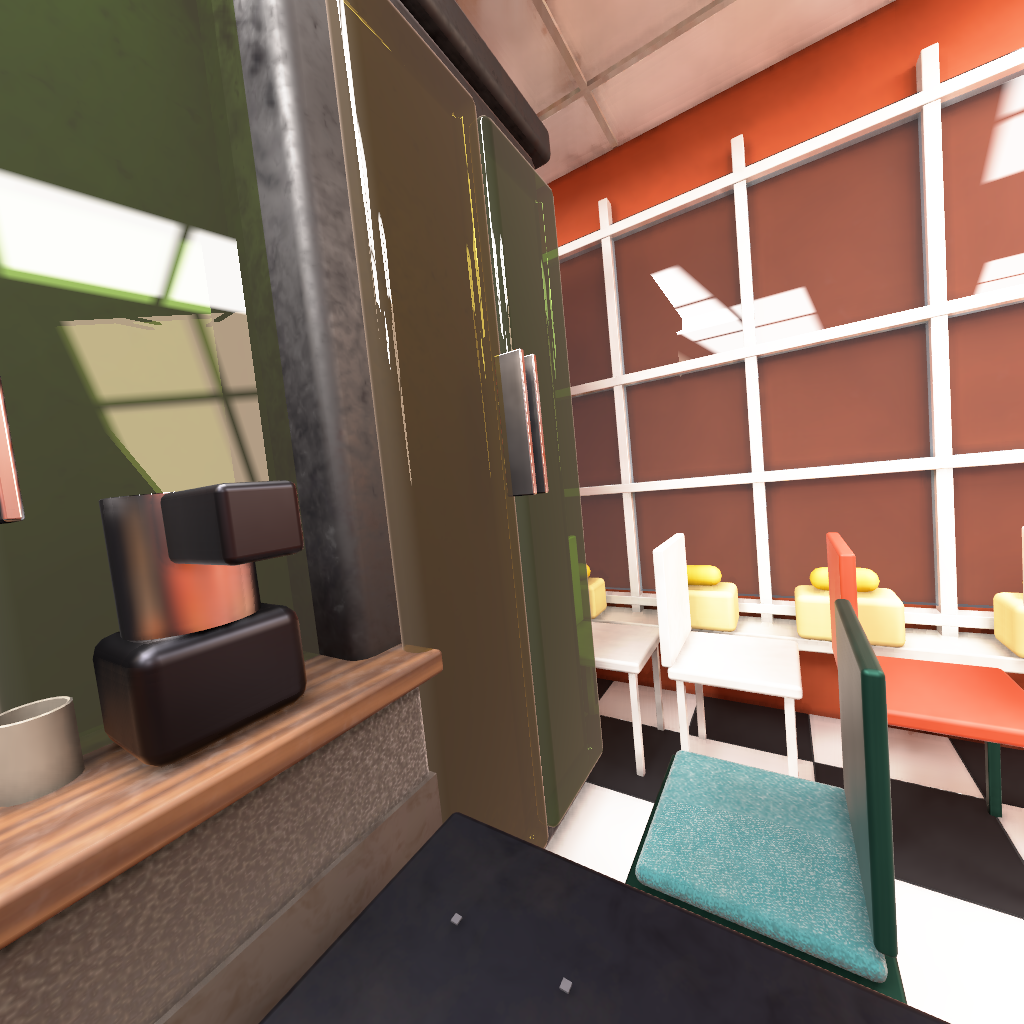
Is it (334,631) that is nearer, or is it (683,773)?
(334,631)

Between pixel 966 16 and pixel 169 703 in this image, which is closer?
pixel 169 703

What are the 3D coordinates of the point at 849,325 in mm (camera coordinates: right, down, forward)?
(1441, -796, 1811)

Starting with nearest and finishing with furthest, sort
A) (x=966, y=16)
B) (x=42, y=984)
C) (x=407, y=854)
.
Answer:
(x=42, y=984), (x=407, y=854), (x=966, y=16)

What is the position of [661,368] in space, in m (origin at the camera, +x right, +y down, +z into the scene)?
(0.786, -0.755, 2.231)

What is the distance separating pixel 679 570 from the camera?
6.096ft

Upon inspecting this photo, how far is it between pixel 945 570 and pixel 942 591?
3.51 inches

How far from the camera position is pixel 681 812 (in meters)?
1.00

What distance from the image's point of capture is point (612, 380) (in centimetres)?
237.5

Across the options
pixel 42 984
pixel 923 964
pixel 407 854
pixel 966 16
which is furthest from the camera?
pixel 966 16

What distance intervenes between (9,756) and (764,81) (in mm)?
3209

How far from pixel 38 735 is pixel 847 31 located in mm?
3287

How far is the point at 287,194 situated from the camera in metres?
0.83

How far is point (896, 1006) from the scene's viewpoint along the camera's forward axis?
1.335 ft

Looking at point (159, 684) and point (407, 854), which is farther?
point (407, 854)

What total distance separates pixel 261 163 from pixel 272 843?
1233 mm

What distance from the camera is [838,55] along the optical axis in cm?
179.7

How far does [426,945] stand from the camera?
0.50m

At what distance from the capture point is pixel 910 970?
3.407 feet

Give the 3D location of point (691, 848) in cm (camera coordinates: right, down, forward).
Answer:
(38.1, 71.4, 90.0)

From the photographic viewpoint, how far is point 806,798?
39.39 inches

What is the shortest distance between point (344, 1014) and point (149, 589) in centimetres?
54.9

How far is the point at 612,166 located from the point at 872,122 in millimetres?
1142
